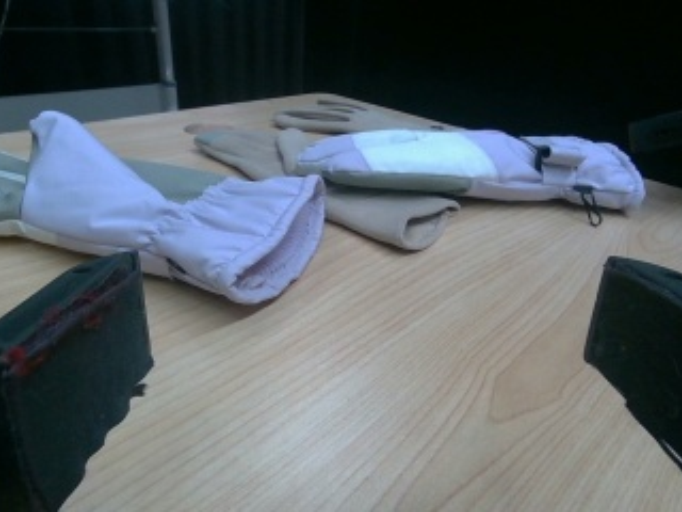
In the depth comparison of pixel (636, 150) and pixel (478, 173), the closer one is pixel (478, 173).
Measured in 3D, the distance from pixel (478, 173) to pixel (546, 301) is 113 mm.
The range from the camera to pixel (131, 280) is 80 mm.
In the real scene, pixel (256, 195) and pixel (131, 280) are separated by 177 mm, point to point.
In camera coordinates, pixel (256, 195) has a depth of 253 mm.
